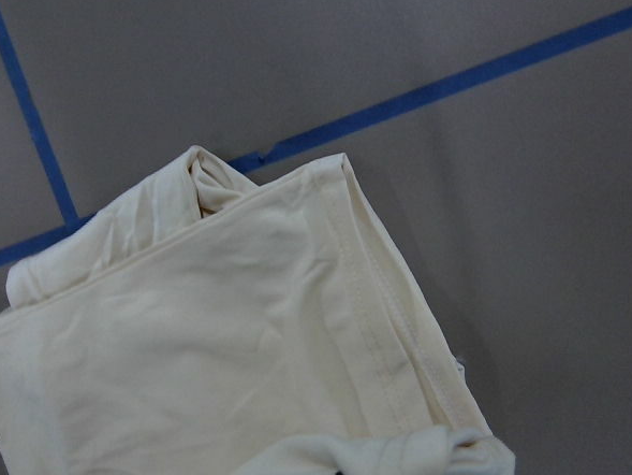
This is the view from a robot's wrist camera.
estimated depth of point x=194, y=36:
28.6 cm
point x=193, y=161 distance from viewpoint:
28.5 cm
distance camera to point x=187, y=114:
29.1 cm
point x=254, y=361 range from camera:
29.1 cm
